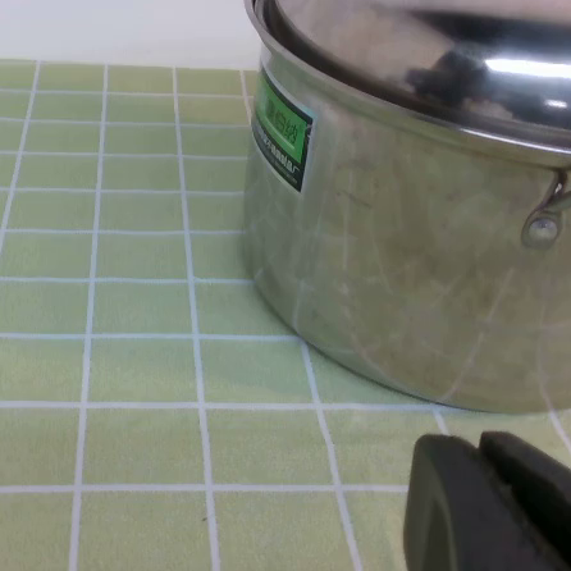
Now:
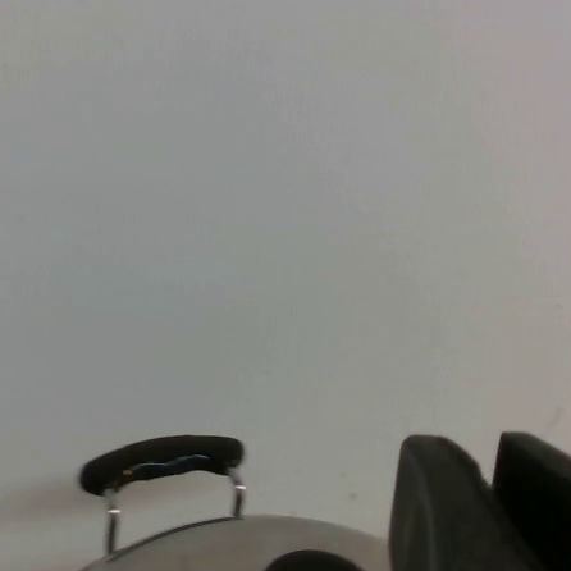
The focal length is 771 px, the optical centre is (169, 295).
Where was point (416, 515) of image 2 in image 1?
on the gripper
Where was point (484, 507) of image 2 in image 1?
on the gripper
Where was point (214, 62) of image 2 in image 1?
out of view
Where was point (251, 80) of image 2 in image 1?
out of view
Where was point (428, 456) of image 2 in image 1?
on the gripper
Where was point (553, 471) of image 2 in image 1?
on the gripper
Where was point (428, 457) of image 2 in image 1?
on the gripper
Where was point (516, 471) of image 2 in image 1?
on the gripper
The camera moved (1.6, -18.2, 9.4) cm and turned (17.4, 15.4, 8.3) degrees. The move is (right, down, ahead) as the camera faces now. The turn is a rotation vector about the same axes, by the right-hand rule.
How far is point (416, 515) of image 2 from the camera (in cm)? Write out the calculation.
In image 1: it moves with the camera, so can't triangulate
Estimated depth ≈ 9.7 cm
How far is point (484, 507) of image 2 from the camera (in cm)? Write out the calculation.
In image 1: it moves with the camera, so can't triangulate
Estimated depth ≈ 8.8 cm
